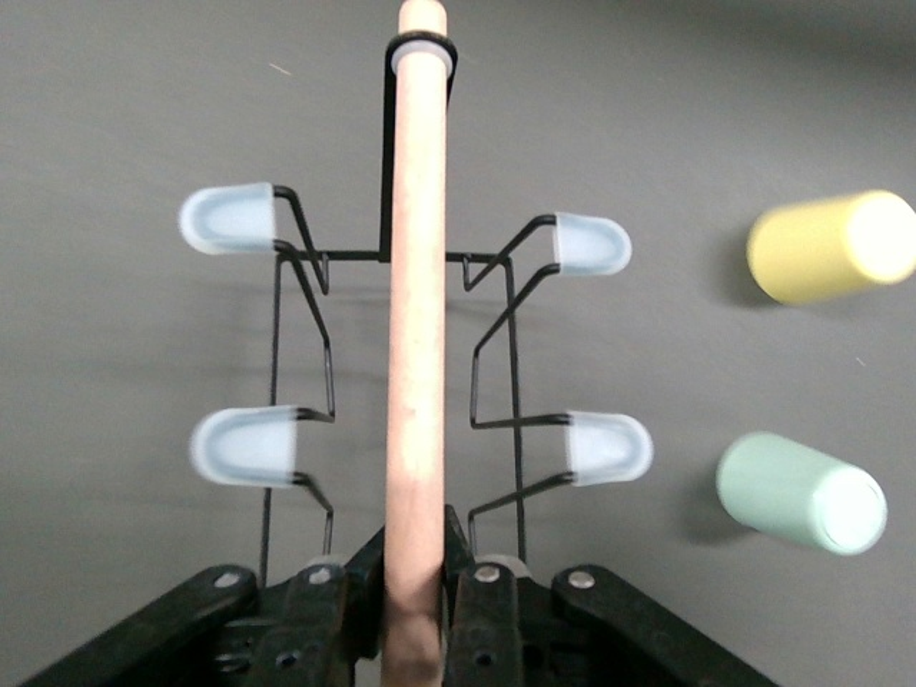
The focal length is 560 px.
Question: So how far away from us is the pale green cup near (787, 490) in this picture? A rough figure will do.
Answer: About 13 in

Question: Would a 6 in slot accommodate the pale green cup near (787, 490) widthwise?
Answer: Yes

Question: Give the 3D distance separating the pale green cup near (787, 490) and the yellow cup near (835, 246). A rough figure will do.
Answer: About 6 in

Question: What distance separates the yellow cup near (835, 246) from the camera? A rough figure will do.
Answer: About 14 in

